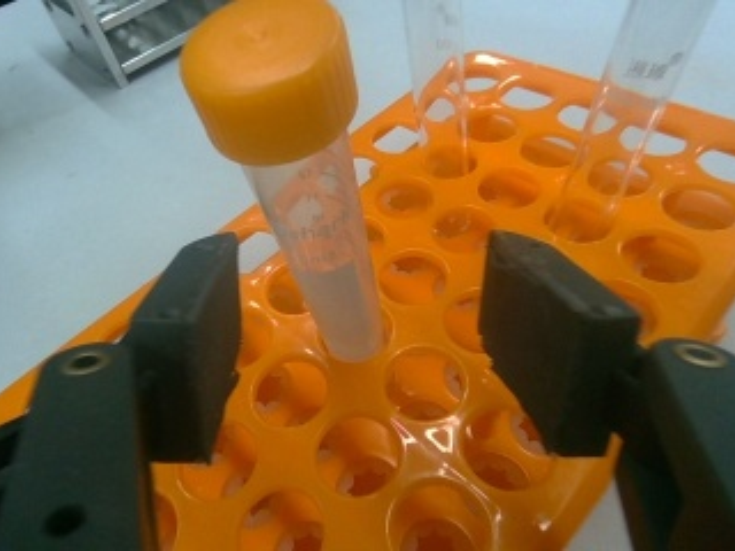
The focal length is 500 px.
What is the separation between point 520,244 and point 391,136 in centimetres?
11.2

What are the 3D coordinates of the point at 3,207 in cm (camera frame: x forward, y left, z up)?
(25.8, 20.1, 3.8)

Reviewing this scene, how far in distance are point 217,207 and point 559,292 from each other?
19.7 cm

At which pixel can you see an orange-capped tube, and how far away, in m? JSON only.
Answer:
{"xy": [299, 148], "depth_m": 0.060}

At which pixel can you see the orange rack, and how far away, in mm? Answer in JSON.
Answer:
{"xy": [690, 262], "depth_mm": 134}

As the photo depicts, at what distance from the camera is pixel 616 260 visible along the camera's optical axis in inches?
5.33

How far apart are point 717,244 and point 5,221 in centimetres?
30.7

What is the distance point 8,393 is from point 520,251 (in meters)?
0.132

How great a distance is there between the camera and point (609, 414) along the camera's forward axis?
73mm

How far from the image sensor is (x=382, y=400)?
11.8cm

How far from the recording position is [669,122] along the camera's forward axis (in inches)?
6.55

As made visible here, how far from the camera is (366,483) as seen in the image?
0.112 metres

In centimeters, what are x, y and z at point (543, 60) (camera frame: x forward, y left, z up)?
(28.7, -9.7, 12.0)

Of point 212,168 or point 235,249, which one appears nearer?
point 235,249

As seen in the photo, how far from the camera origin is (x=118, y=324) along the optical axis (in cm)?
13.3

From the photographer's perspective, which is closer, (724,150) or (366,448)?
(366,448)

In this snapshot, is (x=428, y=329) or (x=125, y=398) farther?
(x=428, y=329)

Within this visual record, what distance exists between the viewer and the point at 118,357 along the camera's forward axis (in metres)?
0.067

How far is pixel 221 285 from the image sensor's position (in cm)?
8.5
